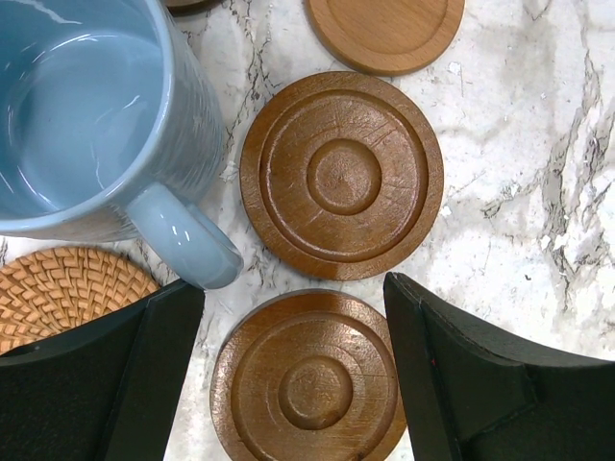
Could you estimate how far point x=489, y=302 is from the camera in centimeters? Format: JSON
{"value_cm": 22.3}
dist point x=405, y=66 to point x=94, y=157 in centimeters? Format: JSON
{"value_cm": 16.5}
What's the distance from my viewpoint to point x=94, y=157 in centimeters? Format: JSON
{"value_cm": 17.8}
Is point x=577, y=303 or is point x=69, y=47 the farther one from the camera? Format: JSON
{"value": "point x=577, y=303"}
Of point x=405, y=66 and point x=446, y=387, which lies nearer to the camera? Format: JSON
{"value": "point x=446, y=387"}
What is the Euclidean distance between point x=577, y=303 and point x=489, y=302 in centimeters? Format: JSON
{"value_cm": 6.0}
